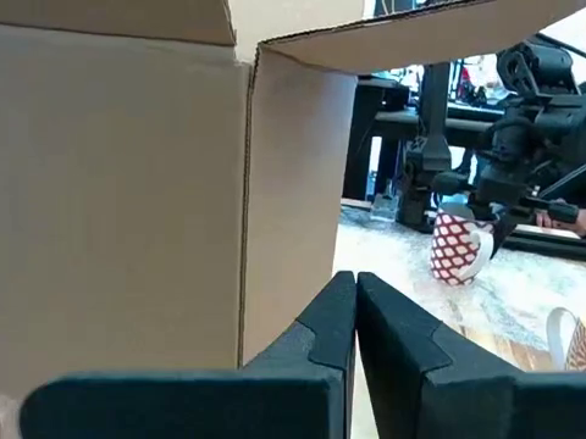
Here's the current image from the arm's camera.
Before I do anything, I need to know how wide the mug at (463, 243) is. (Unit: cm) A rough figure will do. 8 cm
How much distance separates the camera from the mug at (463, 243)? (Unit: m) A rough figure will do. 0.55 m
